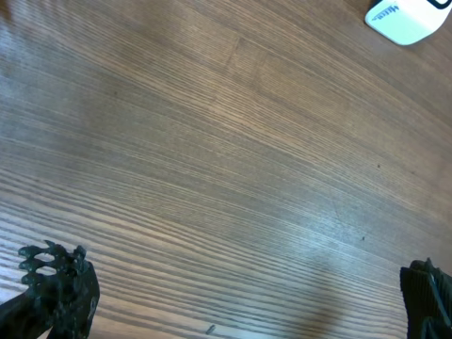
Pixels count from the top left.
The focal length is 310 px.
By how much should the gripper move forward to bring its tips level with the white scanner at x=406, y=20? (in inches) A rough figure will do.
14 in from the fingertips.

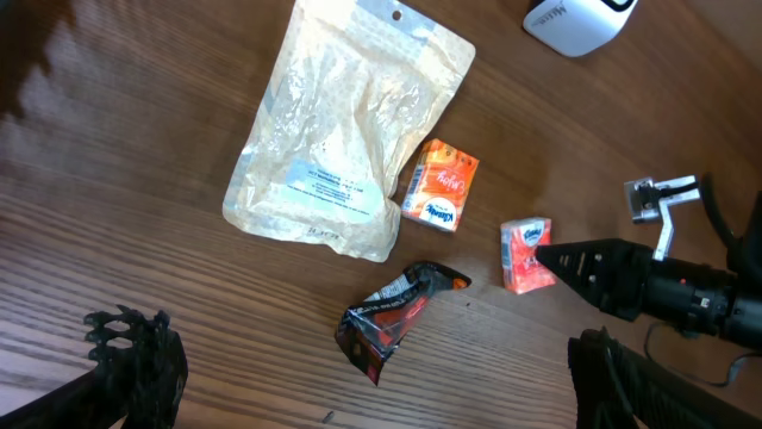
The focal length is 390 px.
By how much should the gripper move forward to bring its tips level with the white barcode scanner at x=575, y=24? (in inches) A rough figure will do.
14 in from the fingertips.

